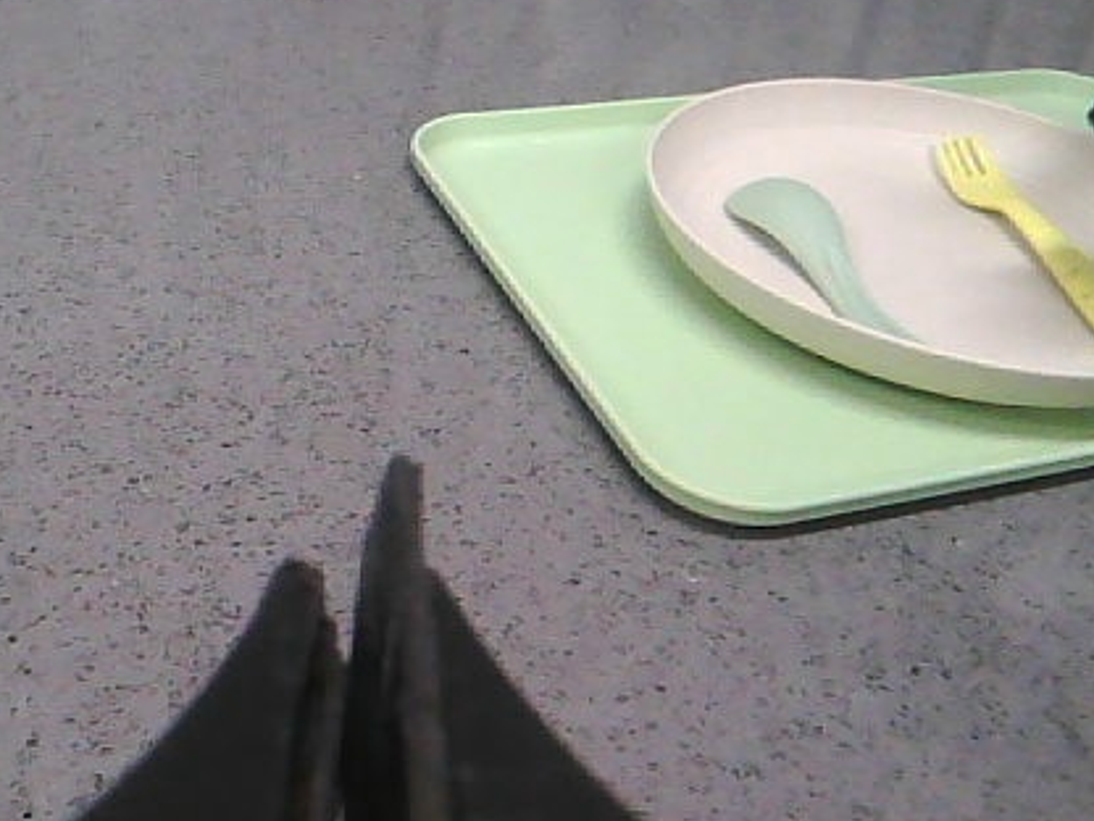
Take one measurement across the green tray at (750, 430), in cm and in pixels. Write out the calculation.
Physical size: about 25.7 cm
Edge pixels: (410, 149), (1003, 480)
Size in pixels = sqrt((1003 - 410)^2 + (480 - 149)^2) = 679 px
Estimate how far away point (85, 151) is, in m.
0.549
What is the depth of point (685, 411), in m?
0.418
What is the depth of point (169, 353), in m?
0.432
